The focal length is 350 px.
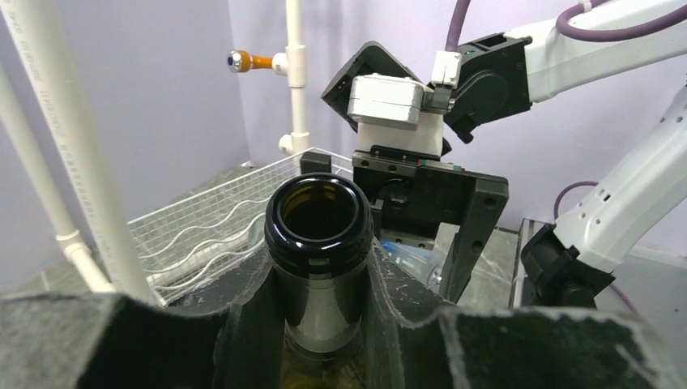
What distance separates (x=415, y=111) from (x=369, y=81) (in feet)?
0.110

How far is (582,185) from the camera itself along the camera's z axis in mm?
638

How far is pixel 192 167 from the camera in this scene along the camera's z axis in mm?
820

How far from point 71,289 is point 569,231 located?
2.329 ft

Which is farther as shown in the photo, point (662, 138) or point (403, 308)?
point (662, 138)

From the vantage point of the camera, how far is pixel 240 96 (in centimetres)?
90.8

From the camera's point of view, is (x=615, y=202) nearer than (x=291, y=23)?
Yes

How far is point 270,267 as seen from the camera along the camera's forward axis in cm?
10.0

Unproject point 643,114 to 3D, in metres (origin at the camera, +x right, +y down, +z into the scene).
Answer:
(0.480, -0.131, 0.551)

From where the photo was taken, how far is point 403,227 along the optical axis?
0.289 m

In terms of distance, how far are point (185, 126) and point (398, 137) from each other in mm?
670

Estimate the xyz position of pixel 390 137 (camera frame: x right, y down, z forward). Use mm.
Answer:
(35, -42, 251)

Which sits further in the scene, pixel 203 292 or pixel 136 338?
pixel 203 292

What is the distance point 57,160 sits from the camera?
0.571 meters

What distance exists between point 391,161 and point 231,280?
0.180m

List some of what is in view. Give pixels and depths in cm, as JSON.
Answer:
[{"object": "rack", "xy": [202, 235], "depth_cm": 66.8}]

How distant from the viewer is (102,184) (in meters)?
0.255

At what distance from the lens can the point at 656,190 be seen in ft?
1.085
